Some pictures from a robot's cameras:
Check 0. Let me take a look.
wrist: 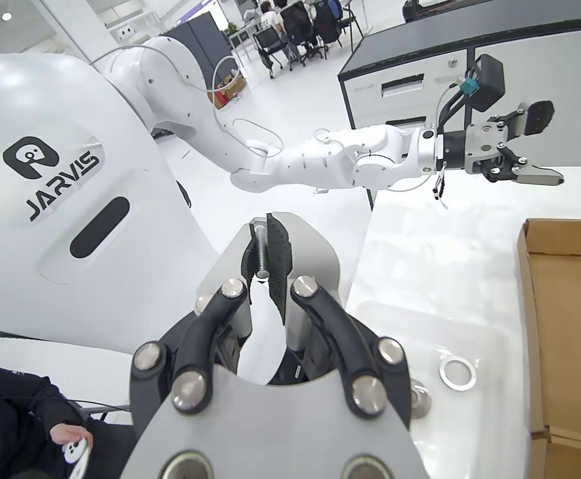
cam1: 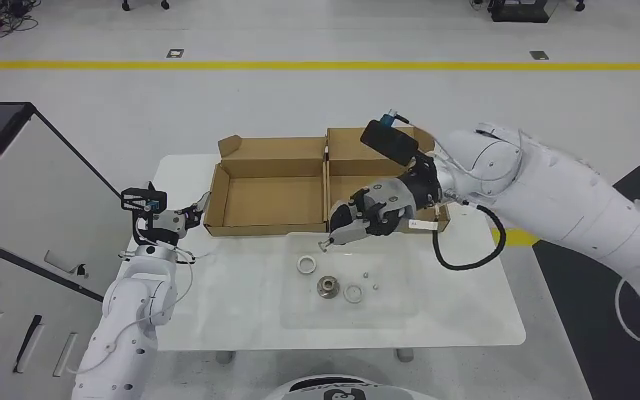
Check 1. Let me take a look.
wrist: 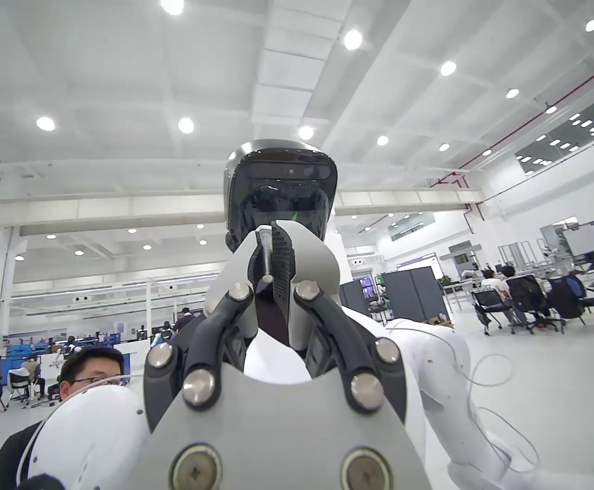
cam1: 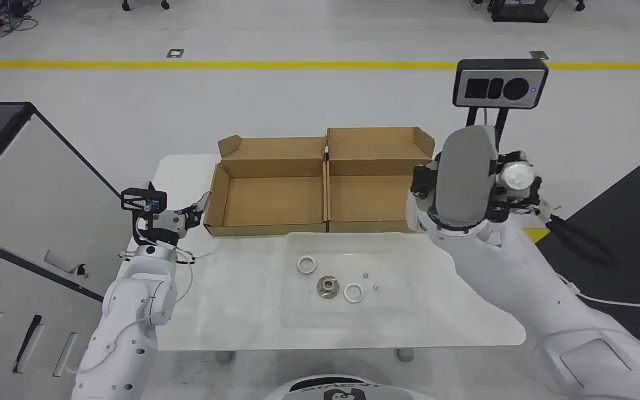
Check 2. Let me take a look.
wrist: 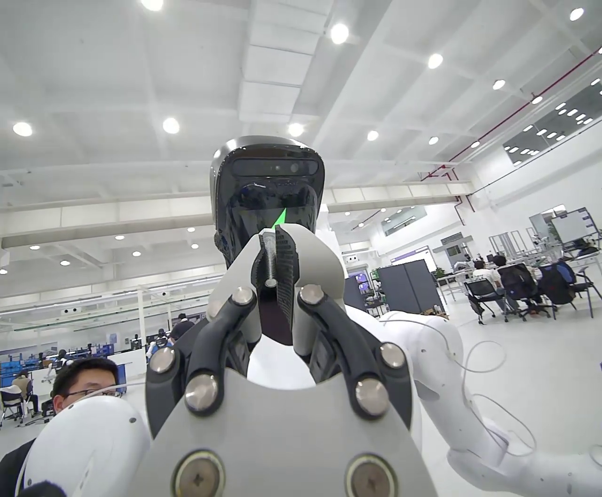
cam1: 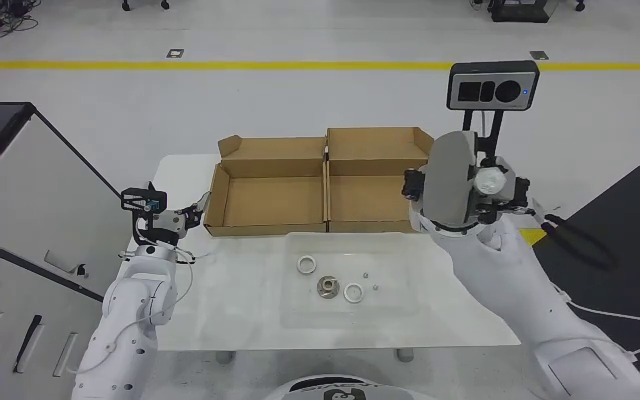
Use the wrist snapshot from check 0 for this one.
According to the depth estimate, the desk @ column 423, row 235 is 53 cm from the camera.
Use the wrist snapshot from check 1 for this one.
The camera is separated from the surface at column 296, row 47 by 308 cm.
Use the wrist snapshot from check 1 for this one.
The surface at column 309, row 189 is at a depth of 31 cm.
